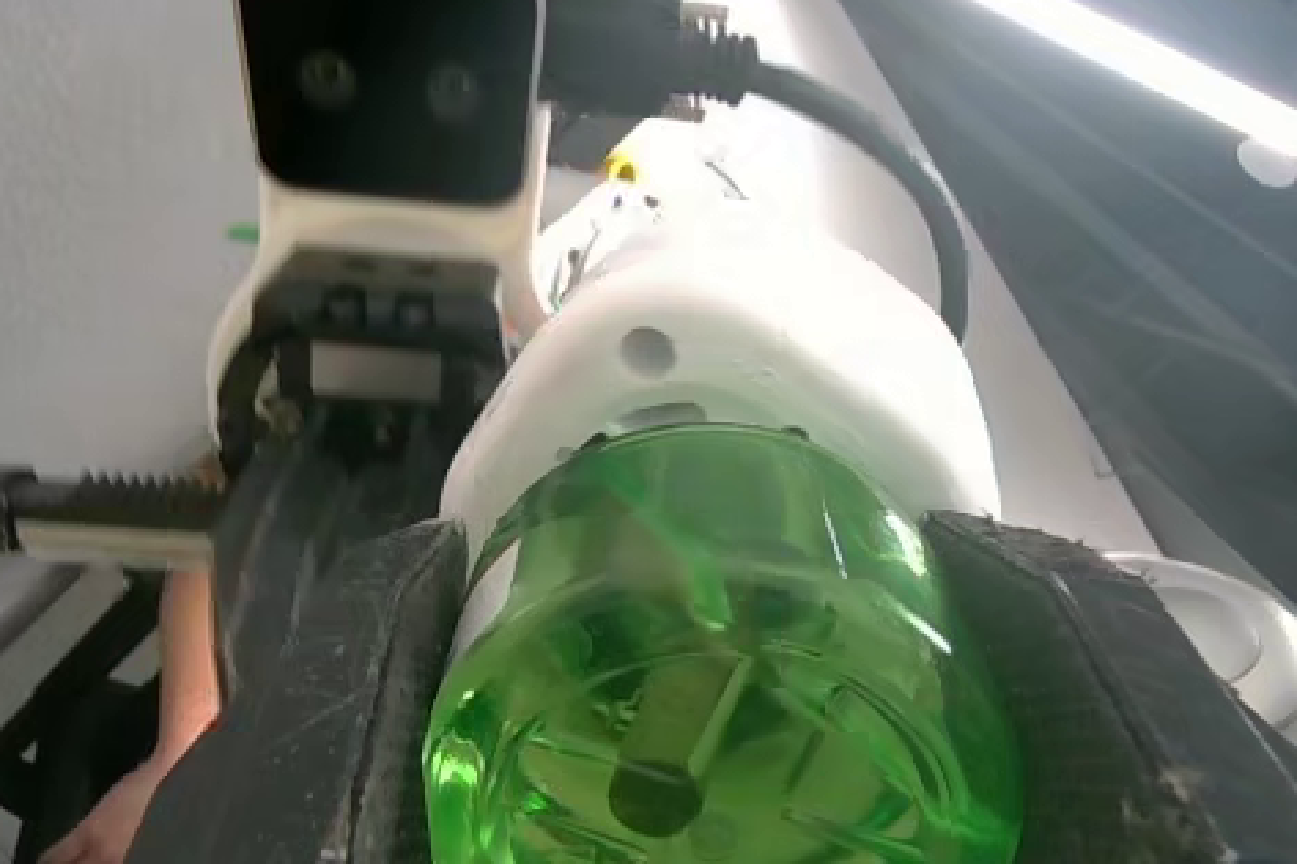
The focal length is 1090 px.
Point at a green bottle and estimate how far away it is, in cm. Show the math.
Position in the image: (719, 761)
Endpoints: (483, 631), (1011, 860)
Apparent span = √((1011 − 483)² + (860 − 631)²) = 576 px
Real span ≈ 4.1 cm
Distance = focal length × real span ÷ apparent span = 1090 × 4.1 ÷ 576 = 7.8 cm
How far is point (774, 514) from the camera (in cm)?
8.3
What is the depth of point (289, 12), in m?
0.138
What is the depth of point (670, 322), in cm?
10.3
